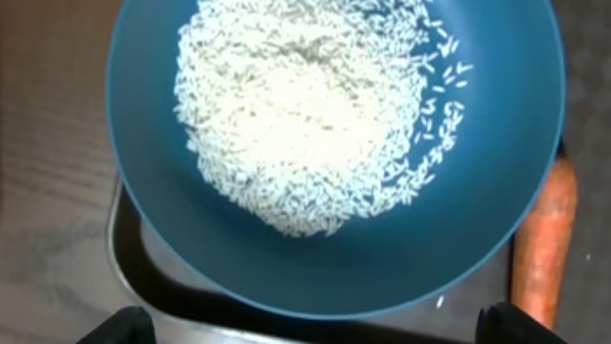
- Check if the spot at 285,339 is closer to camera than the spot at 91,339.
= no
- Compute the norm of the vector from the spot at 440,138 to the spot at 102,306. Report lengths in millimetres. Just the number.
= 202
- Quick one: depth of the spot at 582,145? Report lengths in millimetres. Just the number.
= 308
- Give the depth of the spot at 440,138 relative to the camera. Report lengths in millimetres. Just the number.
= 301
- I want to know how far the spot at 102,306 is from the camera. Report lengths in millimetres. Just the number.
= 312
